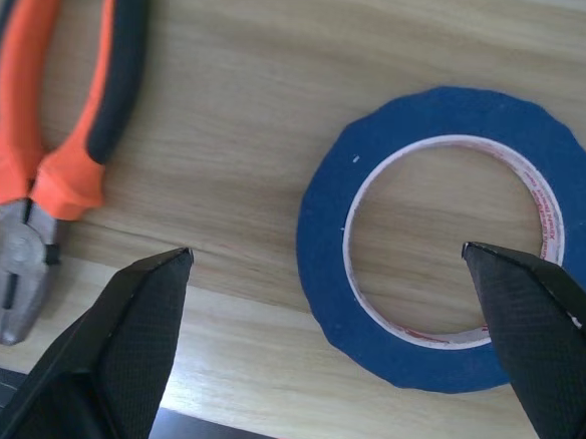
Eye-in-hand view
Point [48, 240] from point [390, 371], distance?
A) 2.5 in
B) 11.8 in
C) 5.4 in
C
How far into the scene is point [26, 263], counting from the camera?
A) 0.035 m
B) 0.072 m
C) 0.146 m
C
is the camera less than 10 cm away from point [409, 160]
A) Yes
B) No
B
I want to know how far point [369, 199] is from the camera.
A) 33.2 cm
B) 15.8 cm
B
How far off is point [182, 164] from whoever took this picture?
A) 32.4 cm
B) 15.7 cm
B
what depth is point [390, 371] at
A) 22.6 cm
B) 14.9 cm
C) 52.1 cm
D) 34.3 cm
B
